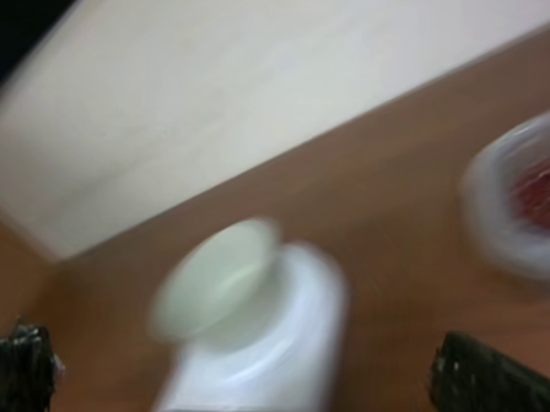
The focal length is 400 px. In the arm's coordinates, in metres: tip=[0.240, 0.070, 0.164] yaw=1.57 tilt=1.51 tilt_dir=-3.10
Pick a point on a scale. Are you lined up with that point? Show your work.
Scale: pixel (251, 298)
Spot straight below the gripper: below the picture
Error right in the picture ~ -0.074 m
Error up in the picture ~ 0.151 m
Picture right, in the arm's axes = (cos(yaw), sin(yaw)) = (cos(1.57), sin(1.57)) = (0.001, 1.000)
Picture up, in the arm's axes = (-sin(yaw), cos(yaw)) = (-1.000, 0.001)
Move = error right * picture right + error up * picture up = -0.074 * (0.001, 1.000) + 0.151 * (-1.000, 0.001) = (-0.151, -0.074) m
Target = tip + move = (0.240, 0.070) + (-0.151, -0.074) = (0.089, -0.004) m
Distance to move = sqrt((-0.151)**2 + (-0.074)**2) = 0.168 m
Lined up (within 0.02 m)? 0.168 >= 0.02, so no
